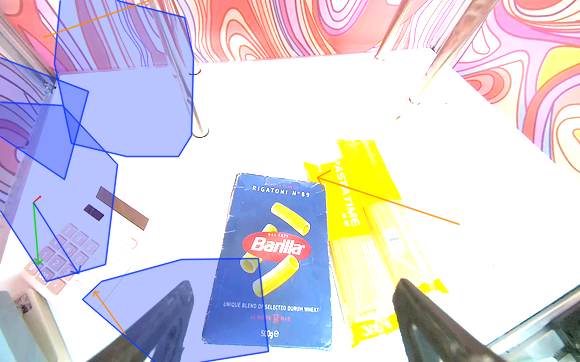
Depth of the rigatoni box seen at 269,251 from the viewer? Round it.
26 centimeters.
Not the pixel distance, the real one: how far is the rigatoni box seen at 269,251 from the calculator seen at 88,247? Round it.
25 centimeters.
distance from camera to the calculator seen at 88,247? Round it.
28 centimeters.
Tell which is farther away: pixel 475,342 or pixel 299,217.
Pixel 299,217.
